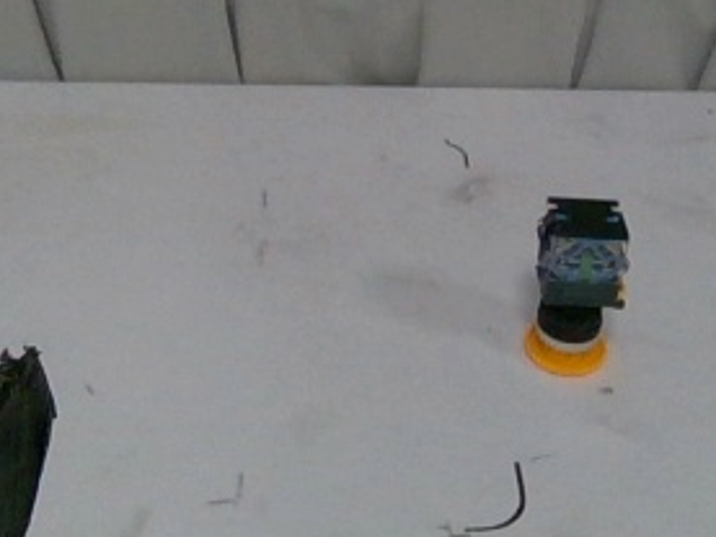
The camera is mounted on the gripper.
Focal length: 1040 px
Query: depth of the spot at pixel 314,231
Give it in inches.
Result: About 22.1in
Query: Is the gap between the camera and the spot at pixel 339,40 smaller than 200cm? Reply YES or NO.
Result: YES
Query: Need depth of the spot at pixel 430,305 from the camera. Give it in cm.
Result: About 51.4cm
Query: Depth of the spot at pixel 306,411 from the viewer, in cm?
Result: About 45.4cm
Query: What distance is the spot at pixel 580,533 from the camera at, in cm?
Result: About 40.8cm
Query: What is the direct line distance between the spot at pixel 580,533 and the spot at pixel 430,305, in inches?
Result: About 5.7in
